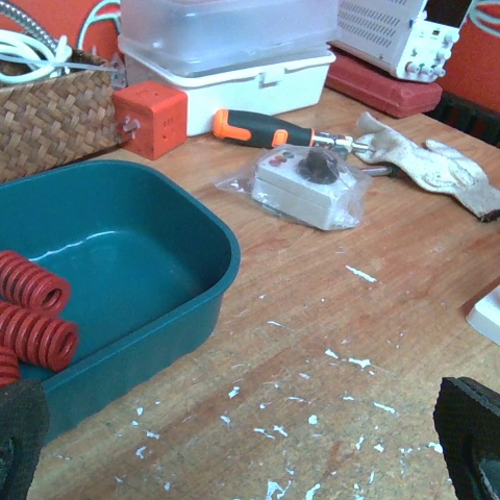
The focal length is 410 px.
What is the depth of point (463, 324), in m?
0.307
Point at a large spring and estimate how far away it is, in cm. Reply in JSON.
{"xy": [11, 275], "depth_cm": 25.9}
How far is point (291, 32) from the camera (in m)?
0.496
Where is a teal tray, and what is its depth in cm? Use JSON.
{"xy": [148, 259], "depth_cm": 31.9}
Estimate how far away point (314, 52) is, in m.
0.536
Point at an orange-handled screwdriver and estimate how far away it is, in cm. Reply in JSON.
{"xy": [247, 127], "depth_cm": 46.3}
